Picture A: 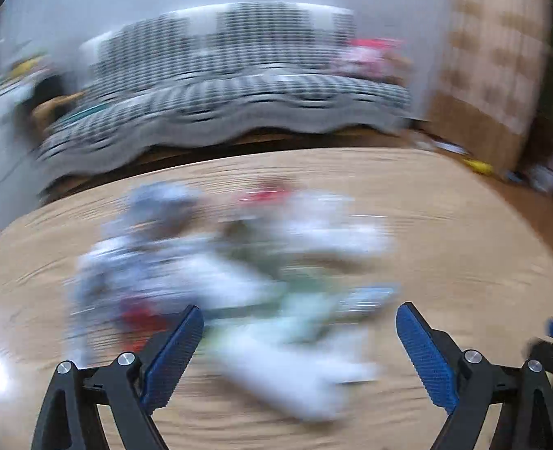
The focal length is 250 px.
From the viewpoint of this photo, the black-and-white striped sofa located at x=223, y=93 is 0.807m away.
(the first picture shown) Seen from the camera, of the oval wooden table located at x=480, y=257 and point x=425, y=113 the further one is point x=425, y=113.
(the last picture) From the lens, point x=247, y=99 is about 0.816m away.
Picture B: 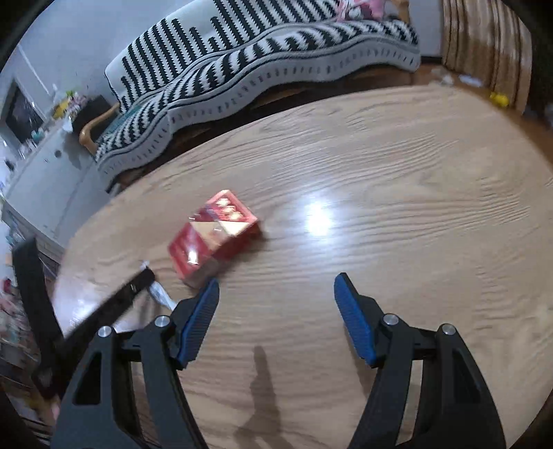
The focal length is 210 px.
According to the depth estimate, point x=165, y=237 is 0.244m from the camera.
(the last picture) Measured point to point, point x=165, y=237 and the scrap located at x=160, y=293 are 0.079m apart.
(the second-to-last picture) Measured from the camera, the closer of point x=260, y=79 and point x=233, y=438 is point x=233, y=438.
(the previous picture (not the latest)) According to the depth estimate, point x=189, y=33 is 0.996m from the camera.
